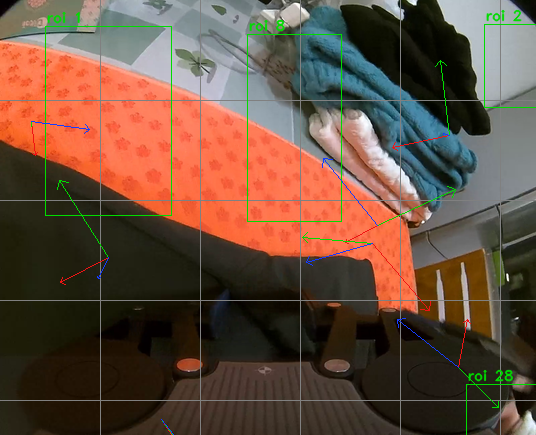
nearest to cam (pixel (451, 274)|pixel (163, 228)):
pixel (163, 228)
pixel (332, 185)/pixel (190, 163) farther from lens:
pixel (332, 185)
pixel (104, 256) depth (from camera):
0.126 metres
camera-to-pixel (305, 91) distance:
0.272 metres
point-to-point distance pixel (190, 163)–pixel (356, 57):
0.228 metres
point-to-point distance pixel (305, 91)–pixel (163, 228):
0.241 metres
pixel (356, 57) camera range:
0.226 metres
